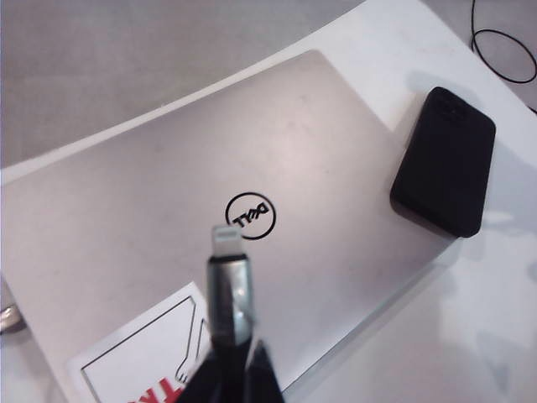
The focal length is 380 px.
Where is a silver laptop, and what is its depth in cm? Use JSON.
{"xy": [282, 155], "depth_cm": 32.8}
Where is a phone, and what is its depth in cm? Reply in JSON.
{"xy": [442, 175], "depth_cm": 34.3}
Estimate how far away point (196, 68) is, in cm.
124.0
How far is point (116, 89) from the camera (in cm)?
115.0
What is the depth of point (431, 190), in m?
0.329
